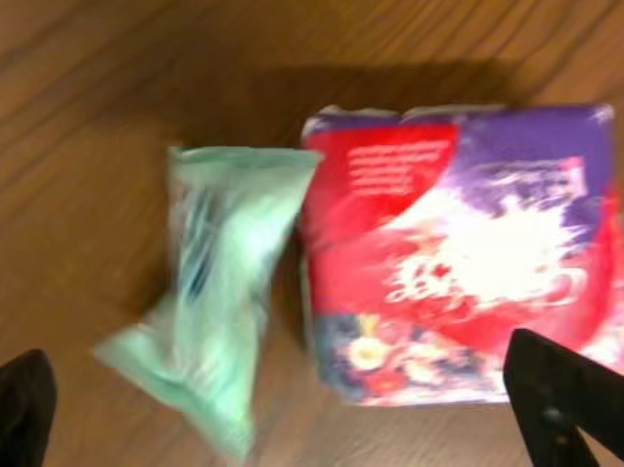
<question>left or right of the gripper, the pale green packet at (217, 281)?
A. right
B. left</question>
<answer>B.</answer>
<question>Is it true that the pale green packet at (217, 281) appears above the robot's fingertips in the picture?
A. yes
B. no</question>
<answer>A.</answer>
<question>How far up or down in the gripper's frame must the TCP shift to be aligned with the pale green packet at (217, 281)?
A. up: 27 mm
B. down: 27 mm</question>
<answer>B.</answer>
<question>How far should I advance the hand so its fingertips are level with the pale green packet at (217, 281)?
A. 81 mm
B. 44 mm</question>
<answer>A.</answer>
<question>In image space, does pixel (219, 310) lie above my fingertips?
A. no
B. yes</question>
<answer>B.</answer>
